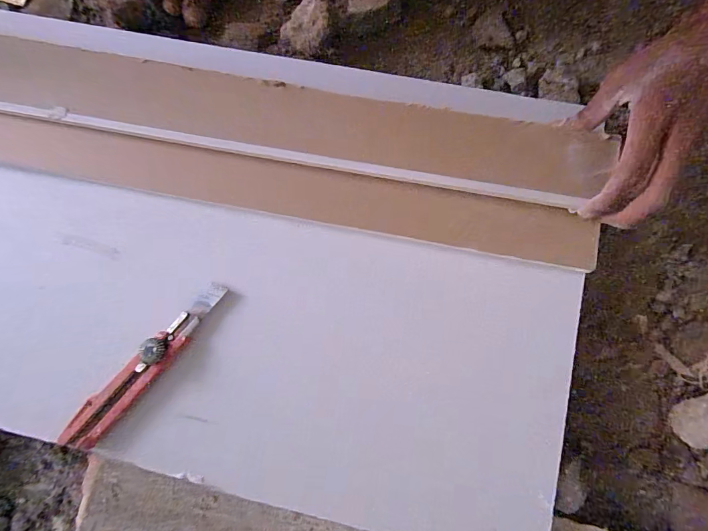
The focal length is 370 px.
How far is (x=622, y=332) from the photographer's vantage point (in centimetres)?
36.4

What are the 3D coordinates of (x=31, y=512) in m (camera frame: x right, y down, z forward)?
(-0.296, 0.227, 0.344)

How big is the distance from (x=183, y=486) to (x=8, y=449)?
0.623 feet

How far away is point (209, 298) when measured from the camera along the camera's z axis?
13.11 inches

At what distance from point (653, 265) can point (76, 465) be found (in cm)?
58.6

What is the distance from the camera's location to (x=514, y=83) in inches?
15.53

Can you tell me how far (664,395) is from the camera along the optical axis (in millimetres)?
351

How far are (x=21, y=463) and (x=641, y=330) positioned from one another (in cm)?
61.2

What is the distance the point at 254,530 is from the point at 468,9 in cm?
54.6

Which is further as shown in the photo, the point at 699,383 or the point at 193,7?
the point at 193,7

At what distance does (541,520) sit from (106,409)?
0.368m

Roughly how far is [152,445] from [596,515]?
0.381m

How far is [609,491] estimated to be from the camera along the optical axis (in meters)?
0.327

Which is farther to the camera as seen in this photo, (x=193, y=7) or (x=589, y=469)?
(x=193, y=7)

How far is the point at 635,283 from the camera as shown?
0.369 metres

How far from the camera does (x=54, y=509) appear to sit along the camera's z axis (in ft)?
1.128

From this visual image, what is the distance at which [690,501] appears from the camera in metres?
0.330

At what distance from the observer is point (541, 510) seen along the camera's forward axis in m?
0.298

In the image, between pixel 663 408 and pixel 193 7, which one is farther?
pixel 193 7

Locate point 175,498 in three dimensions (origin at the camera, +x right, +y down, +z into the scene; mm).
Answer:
(-156, 204, 327)

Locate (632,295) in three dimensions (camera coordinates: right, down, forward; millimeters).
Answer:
(273, 30, 368)
